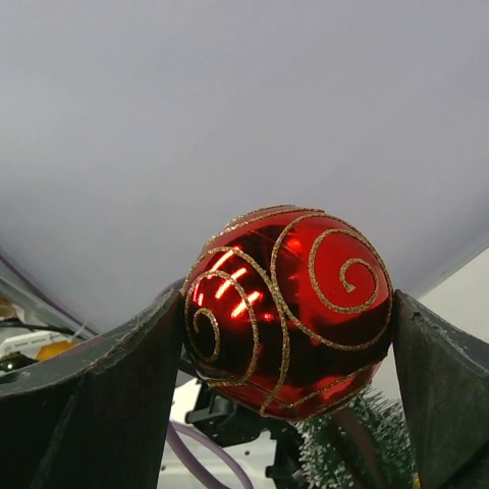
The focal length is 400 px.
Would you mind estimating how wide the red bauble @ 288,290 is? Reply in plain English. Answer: Measured across, the red bauble @ 288,290 comes to 6.6 cm.
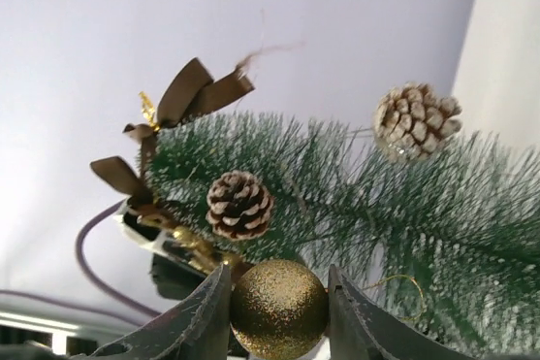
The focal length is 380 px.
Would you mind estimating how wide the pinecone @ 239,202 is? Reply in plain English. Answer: Measured across, the pinecone @ 239,202 comes to 3.5 cm.
